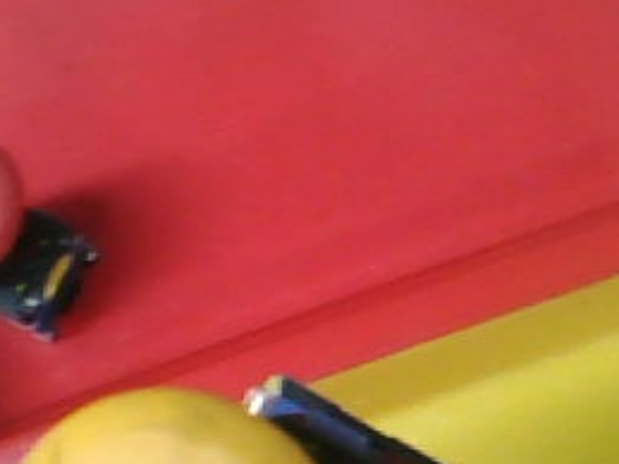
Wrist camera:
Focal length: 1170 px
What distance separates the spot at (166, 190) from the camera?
35.2 centimeters
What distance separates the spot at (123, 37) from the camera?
36.8 centimeters
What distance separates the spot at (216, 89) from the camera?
36.0 centimeters
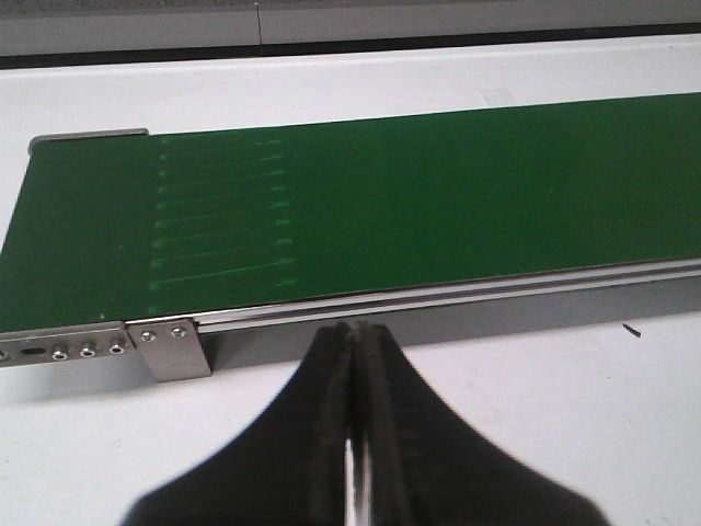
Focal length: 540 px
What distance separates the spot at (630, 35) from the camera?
61.8 centimeters
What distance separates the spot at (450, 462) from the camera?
6.3 centimeters
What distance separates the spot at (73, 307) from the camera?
29.5 centimeters
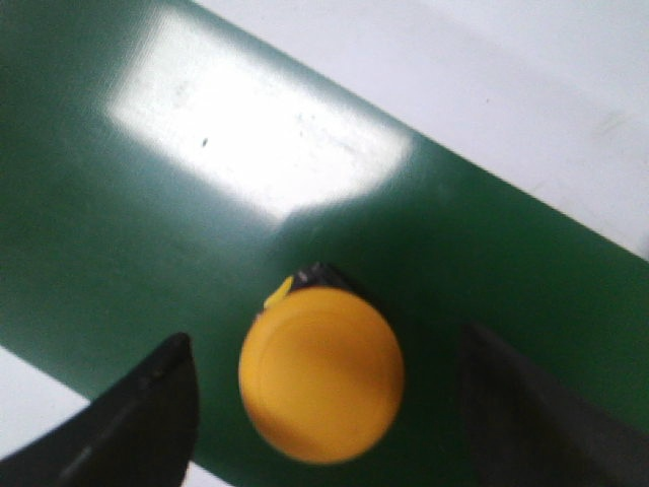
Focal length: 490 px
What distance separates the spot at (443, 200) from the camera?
18.5 centimeters
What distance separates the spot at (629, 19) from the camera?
25.5 centimeters
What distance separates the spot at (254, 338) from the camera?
12.0 centimeters
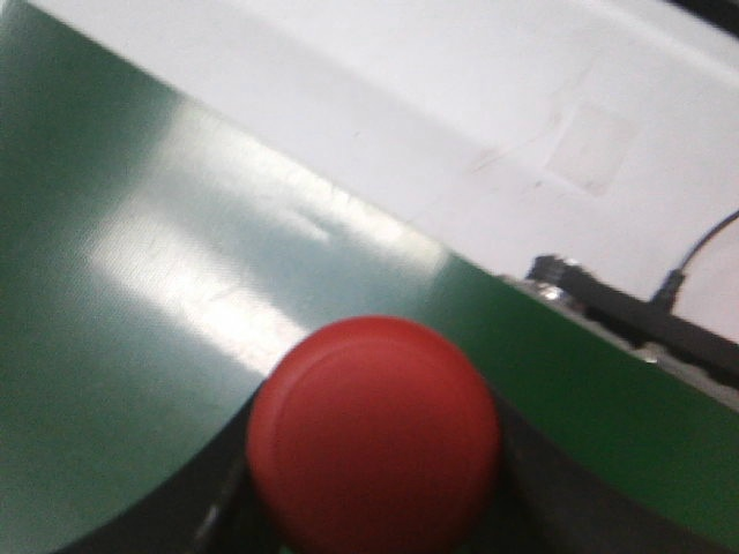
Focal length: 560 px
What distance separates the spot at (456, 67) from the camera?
28.3 centimeters
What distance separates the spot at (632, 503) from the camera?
6.9 centimeters
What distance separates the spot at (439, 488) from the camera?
7.5 centimeters
